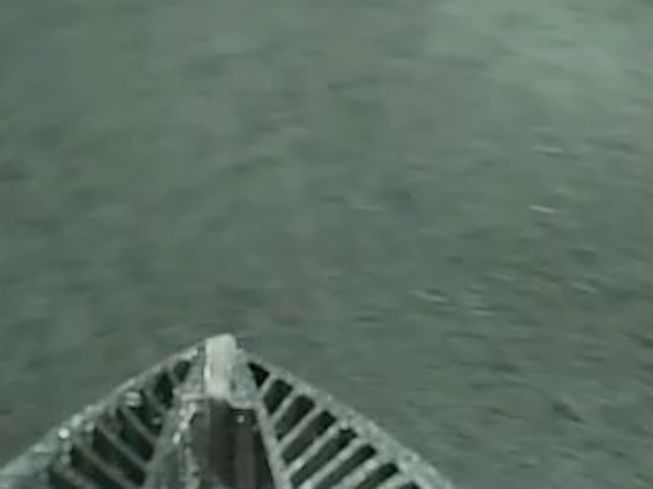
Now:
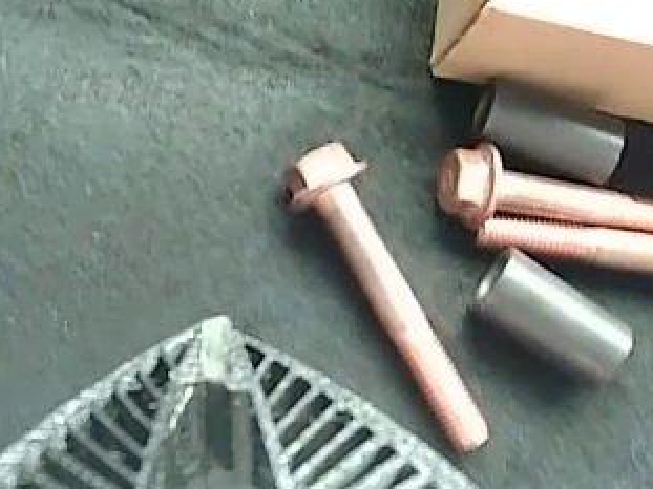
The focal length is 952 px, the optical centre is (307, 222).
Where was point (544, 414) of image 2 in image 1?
out of view
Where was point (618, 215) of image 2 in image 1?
out of view
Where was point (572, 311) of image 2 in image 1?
out of view
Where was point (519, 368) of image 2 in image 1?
out of view
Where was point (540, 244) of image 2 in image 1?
out of view
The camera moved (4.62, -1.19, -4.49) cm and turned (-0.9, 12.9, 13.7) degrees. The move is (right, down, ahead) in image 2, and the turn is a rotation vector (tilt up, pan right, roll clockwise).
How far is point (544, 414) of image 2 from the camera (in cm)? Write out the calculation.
Match in image 1: out of view, so can't triangulate
Depth by eye ≈ 22.3 cm
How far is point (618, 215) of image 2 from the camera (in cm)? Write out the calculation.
Match in image 1: out of view, so can't triangulate
Depth by eye ≈ 22.8 cm
